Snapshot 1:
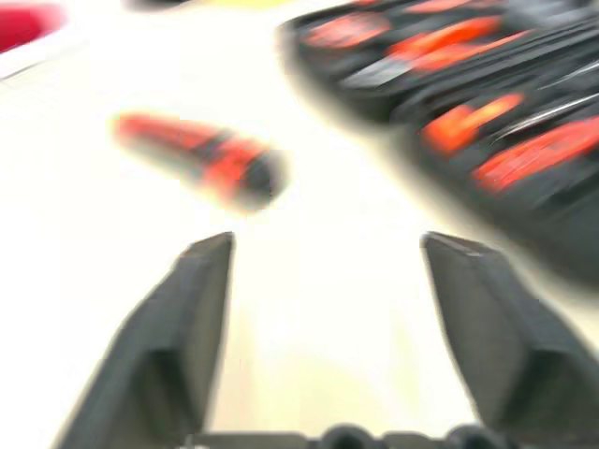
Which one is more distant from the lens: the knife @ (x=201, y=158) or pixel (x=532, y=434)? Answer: the knife @ (x=201, y=158)
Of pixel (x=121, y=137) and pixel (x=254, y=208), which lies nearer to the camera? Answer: pixel (x=254, y=208)
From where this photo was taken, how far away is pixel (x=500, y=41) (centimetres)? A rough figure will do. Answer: ~25 cm
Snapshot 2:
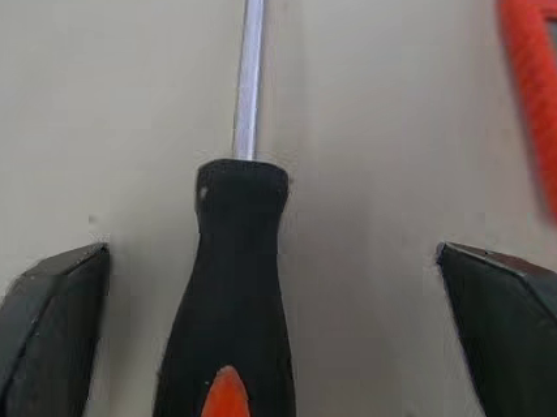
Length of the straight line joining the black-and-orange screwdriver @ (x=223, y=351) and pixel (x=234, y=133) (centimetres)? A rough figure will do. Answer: ~6 cm
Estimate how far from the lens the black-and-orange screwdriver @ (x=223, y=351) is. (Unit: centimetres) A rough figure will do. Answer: ~8 cm
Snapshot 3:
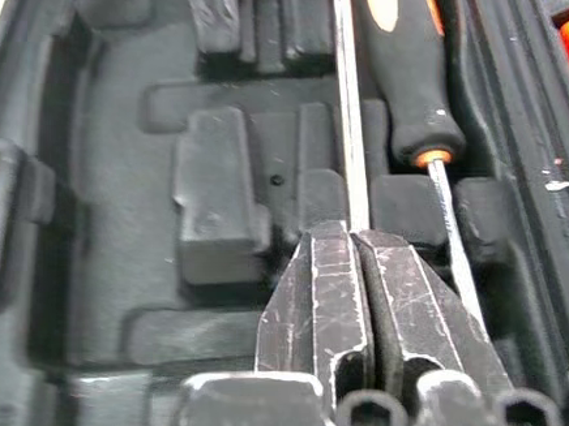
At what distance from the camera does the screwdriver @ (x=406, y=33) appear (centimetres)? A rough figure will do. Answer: ~15 cm
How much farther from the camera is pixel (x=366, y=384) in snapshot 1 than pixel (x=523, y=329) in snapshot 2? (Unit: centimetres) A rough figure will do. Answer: 5 cm
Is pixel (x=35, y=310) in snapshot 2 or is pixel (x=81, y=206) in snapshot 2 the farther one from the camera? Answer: pixel (x=81, y=206) in snapshot 2
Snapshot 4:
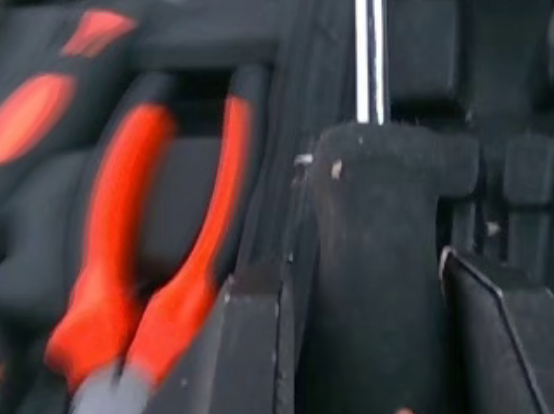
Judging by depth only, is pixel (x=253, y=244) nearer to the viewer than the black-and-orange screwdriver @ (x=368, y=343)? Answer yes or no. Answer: no
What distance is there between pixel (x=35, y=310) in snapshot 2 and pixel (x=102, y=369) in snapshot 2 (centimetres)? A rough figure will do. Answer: ~3 cm
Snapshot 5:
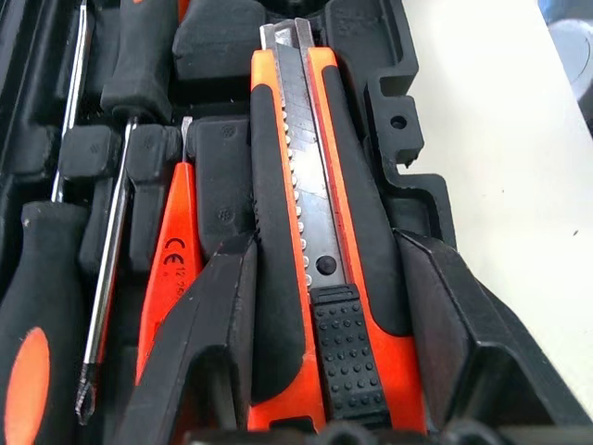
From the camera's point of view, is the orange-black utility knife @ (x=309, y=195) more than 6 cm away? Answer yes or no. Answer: yes
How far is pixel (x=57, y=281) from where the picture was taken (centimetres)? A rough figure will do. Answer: ~10 cm
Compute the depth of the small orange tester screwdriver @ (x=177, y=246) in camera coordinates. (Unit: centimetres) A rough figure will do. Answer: ~11 cm
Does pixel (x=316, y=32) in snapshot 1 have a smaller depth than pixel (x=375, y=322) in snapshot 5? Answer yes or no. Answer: no
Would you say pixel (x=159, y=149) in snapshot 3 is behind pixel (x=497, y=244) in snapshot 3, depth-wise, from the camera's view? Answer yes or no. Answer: yes
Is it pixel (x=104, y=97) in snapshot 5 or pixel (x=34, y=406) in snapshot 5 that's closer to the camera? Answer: pixel (x=34, y=406) in snapshot 5
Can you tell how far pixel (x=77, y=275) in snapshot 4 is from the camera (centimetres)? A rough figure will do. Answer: ~17 cm
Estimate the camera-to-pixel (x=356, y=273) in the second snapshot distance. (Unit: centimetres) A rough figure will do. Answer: ~11 cm
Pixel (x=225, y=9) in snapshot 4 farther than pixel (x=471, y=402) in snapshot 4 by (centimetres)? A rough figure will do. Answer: ~13 cm
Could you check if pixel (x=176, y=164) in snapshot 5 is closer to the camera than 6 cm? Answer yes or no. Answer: no
